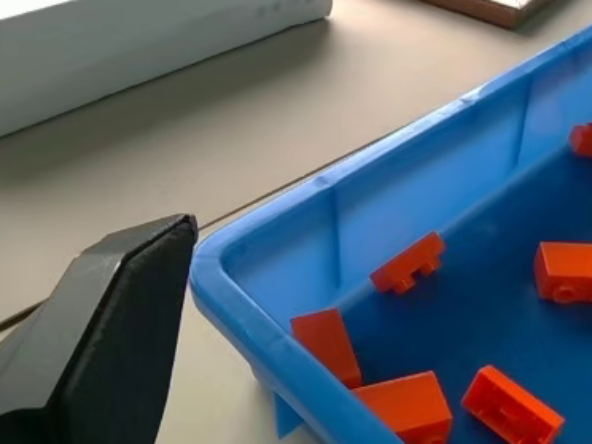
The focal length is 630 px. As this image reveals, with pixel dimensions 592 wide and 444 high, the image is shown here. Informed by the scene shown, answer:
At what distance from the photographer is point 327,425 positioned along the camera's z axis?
0.472 ft

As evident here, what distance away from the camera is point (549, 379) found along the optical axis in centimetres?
21.1

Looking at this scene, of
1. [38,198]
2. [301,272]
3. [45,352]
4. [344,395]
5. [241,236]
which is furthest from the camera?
[38,198]

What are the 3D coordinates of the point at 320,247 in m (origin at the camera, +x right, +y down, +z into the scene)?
(0.009, 0.009, 0.214)

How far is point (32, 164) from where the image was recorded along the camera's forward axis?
1.011 feet

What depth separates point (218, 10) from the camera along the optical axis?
1.163 ft

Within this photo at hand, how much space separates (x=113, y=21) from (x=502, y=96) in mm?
195

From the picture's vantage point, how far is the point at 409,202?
0.24m

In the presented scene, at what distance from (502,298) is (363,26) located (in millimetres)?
231

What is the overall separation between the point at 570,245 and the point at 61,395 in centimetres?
21.6

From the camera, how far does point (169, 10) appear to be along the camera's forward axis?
0.34 m

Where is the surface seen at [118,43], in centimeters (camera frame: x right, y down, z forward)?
(-9.0, -9.1, 32.7)

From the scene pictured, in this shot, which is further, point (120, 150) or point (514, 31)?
point (514, 31)

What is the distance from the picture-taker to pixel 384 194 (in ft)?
0.73

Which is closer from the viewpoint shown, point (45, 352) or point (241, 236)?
point (45, 352)

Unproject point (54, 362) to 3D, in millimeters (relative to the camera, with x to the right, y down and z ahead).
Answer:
(-24, 14, 65)

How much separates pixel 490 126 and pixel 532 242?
0.174 ft

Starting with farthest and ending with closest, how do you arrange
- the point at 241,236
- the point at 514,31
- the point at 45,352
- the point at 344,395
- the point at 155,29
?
the point at 514,31 > the point at 155,29 > the point at 241,236 > the point at 344,395 > the point at 45,352

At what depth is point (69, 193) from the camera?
0.29 meters

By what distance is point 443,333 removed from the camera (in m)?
0.23

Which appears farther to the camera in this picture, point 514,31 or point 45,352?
point 514,31

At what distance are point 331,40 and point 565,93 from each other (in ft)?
0.52

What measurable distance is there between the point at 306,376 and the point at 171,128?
20.6 cm
